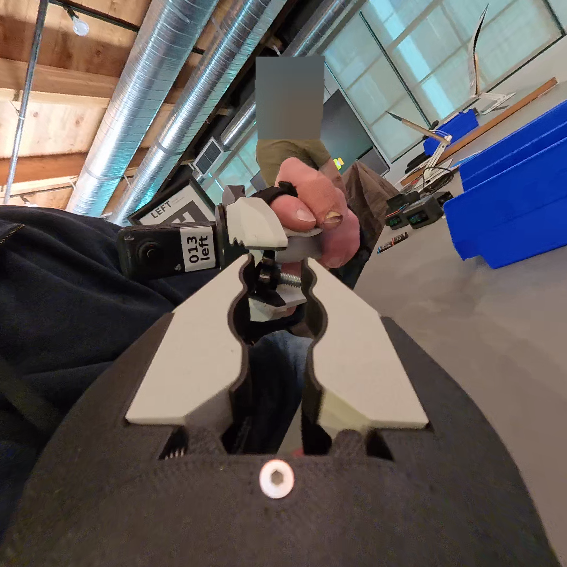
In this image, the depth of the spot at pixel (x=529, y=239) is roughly 30.6 cm.
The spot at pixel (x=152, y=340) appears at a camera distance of 8.2 cm.
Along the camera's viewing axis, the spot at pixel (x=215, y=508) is 4.5 cm out.
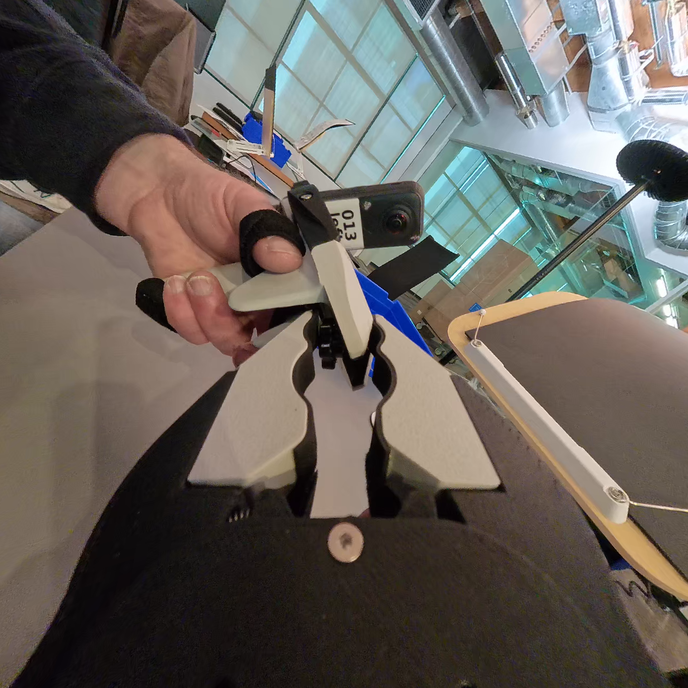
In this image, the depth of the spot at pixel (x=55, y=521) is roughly 15.1 cm.
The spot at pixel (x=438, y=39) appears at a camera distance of 347.5 cm.
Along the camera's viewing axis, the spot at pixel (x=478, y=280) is 387.3 cm out.
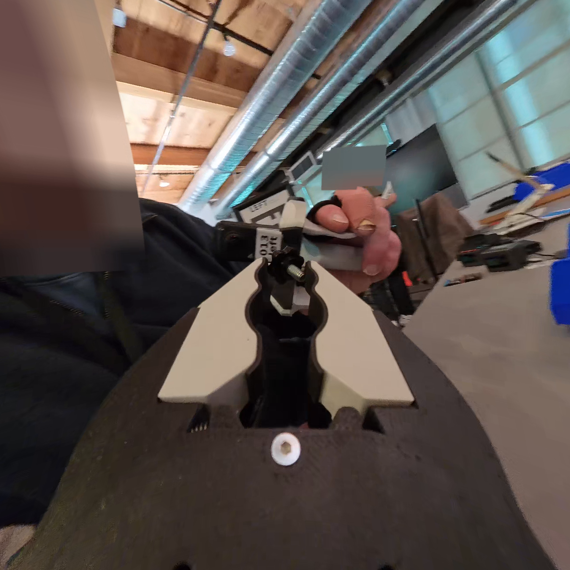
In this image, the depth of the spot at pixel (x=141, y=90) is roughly 241.0 cm.
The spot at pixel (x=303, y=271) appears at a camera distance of 14.3 cm.
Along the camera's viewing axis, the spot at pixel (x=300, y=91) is 382.9 cm out.
